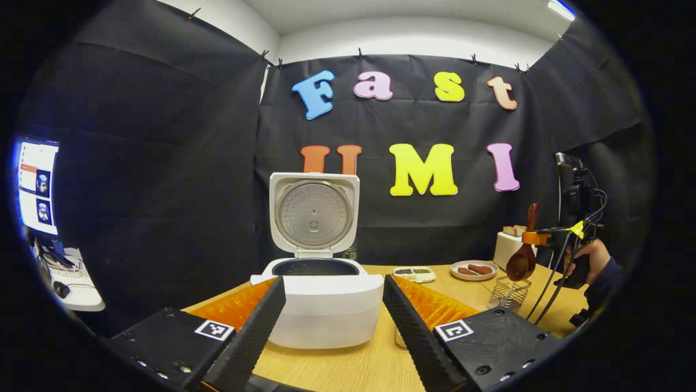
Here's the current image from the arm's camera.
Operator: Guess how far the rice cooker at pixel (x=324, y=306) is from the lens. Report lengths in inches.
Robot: 10.8 in
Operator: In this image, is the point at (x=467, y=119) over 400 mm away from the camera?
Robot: Yes
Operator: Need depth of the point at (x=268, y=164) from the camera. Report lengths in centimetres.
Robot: 110.2 cm
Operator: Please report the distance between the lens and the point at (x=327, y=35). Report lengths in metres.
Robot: 1.491 m
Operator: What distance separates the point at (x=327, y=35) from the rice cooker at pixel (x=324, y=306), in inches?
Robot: 90.8 in
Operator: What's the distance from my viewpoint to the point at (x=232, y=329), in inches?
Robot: 2.5 in
